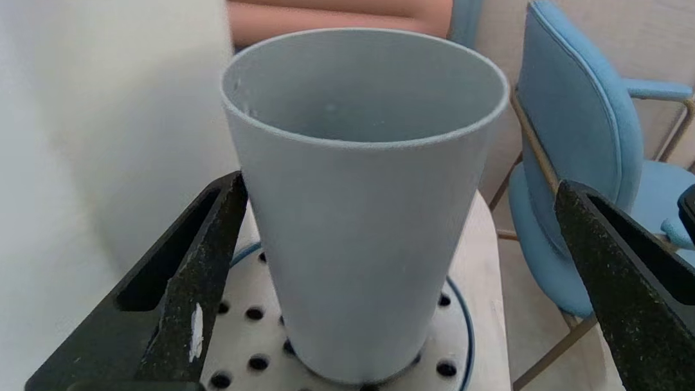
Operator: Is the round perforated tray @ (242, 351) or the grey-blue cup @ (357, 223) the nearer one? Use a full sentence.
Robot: The round perforated tray @ (242, 351) and the grey-blue cup @ (357, 223) differ in depth, and the closer of them is the grey-blue cup.
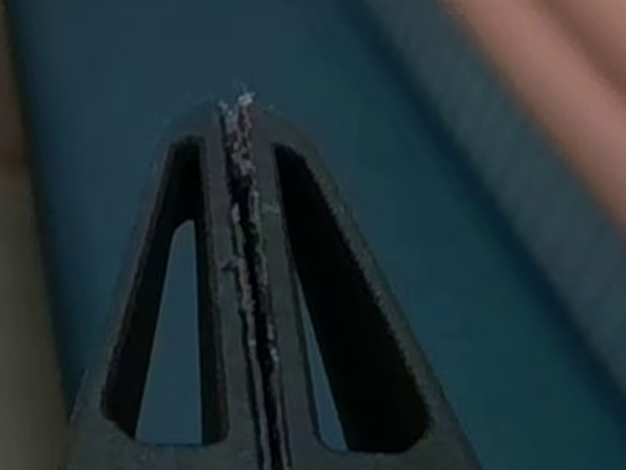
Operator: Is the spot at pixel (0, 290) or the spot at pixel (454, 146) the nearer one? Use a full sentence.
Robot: The spot at pixel (0, 290) and the spot at pixel (454, 146) differ in depth, and the closer of them is the spot at pixel (454, 146).
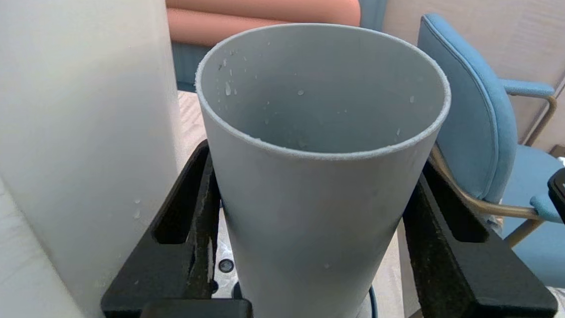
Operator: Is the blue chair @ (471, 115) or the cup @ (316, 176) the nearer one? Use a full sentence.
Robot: The blue chair @ (471, 115) and the cup @ (316, 176) differ in depth, and the closer of them is the cup.
